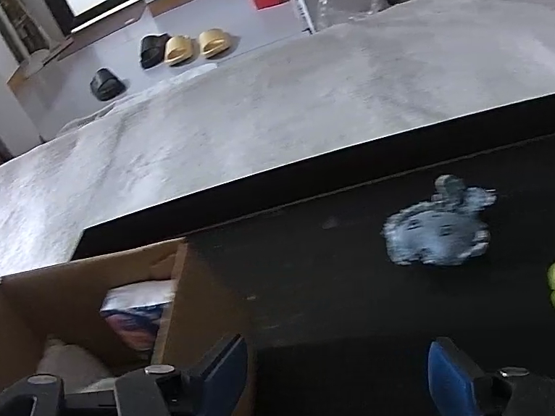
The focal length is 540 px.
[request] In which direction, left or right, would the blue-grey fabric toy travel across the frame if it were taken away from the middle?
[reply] right
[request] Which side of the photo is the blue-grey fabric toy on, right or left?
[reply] right
